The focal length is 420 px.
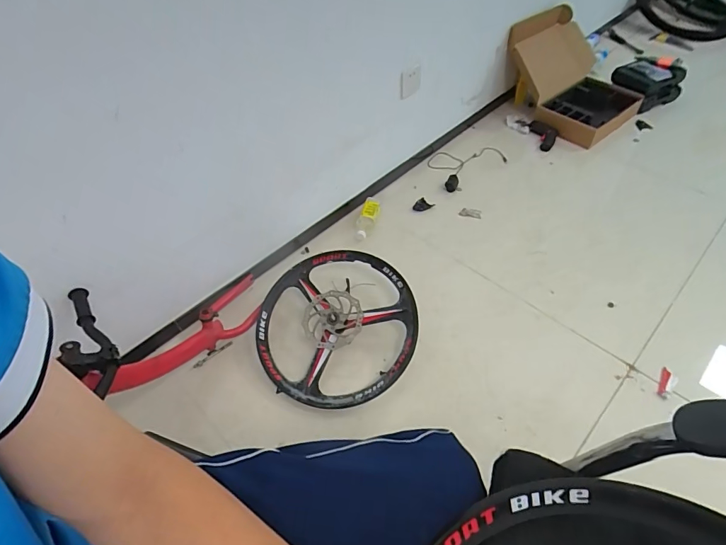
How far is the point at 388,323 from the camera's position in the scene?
1.109 m

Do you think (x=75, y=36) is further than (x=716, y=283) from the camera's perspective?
No

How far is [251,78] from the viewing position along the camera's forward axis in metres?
0.469

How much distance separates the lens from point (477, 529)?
1.406 ft

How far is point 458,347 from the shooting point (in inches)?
41.97

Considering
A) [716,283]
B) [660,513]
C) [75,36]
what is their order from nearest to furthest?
[660,513], [75,36], [716,283]

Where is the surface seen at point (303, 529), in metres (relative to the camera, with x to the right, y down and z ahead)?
(-0.054, 0.232, 0.378)

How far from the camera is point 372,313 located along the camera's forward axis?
3.483ft

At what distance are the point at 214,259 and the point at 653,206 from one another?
1371mm

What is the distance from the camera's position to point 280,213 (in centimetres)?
114.1

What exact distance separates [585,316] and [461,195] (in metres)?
0.597

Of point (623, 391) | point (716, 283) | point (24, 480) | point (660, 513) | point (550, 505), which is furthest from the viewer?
point (716, 283)

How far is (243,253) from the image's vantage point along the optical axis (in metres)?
1.103

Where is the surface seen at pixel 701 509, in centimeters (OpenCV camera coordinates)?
(28.6, 20.0, 35.2)

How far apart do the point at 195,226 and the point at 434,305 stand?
0.661 m

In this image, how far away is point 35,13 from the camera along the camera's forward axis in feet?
1.854

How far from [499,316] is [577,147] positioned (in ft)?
2.835

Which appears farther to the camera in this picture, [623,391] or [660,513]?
[623,391]

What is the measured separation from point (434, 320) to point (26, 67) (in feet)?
3.186

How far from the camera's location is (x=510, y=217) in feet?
4.588

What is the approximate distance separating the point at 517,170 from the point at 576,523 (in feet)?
4.400

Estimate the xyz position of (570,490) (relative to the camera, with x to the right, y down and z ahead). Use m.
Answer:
(0.204, 0.214, 0.410)

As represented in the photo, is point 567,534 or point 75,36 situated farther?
point 75,36
